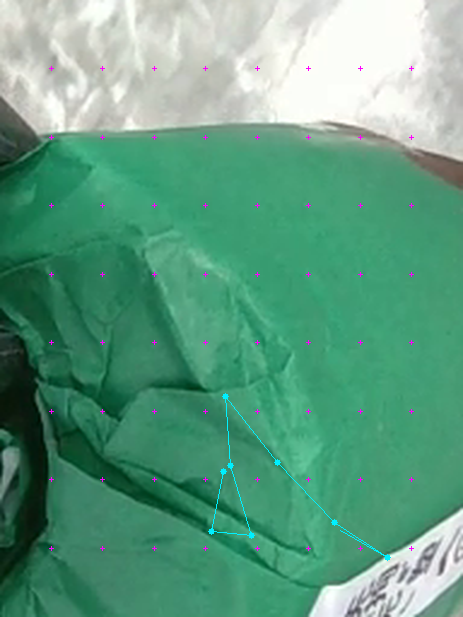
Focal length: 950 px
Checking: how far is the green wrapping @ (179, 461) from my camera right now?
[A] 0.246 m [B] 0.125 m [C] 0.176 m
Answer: [B] 0.125 m
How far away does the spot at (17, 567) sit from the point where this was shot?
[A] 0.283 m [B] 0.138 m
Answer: [B] 0.138 m
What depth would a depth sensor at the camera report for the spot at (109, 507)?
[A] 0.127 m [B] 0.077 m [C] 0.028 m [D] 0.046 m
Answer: [A] 0.127 m
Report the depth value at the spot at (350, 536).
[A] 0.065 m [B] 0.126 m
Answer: [B] 0.126 m
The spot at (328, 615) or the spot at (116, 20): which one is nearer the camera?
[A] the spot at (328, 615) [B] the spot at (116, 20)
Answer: [A] the spot at (328, 615)
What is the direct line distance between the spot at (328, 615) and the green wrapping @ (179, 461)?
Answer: 0.029 m
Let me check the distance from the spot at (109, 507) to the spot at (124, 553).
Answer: 0.007 m
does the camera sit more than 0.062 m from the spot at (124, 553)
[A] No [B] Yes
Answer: [B] Yes
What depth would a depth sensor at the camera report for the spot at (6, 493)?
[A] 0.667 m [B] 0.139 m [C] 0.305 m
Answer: [B] 0.139 m
